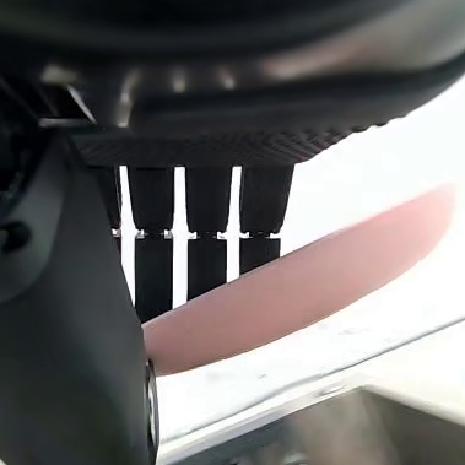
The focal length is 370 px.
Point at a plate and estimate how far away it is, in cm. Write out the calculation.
Location: (308, 281)
Edges: (289, 253), (321, 318)
Apparent span = sqrt((321 - 289)^2 + (318 - 253)^2) = 72 px
Physical span: about 1.9 cm
Distance from the camera = focal length * physical span / apparent span = 370 * 1.9 / 72 = 9.8 cm
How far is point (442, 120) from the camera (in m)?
0.53
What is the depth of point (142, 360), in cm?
7.4
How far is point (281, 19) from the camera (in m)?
0.04
